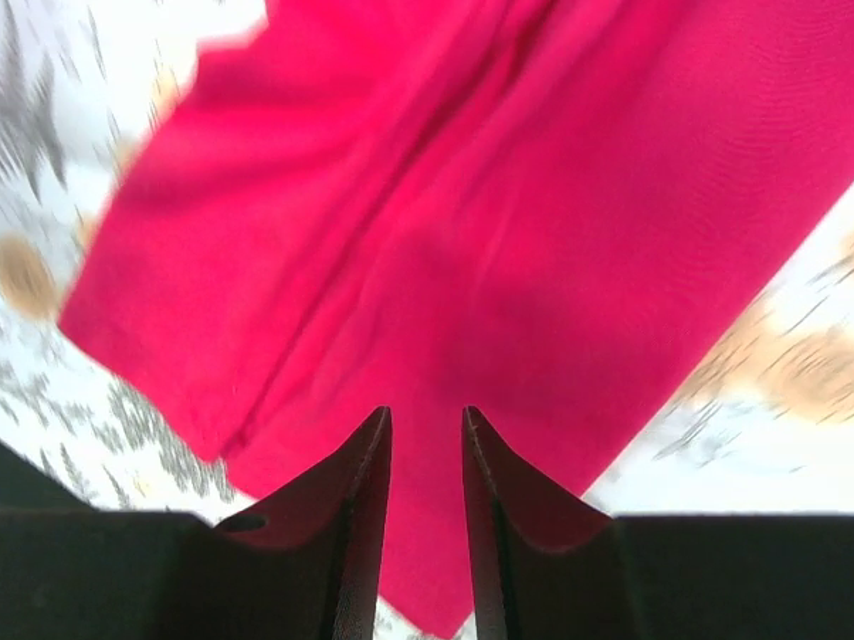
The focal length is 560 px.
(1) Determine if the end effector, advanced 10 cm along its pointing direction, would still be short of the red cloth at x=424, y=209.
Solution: no
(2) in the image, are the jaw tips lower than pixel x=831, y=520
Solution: no
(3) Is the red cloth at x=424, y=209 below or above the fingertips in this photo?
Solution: above
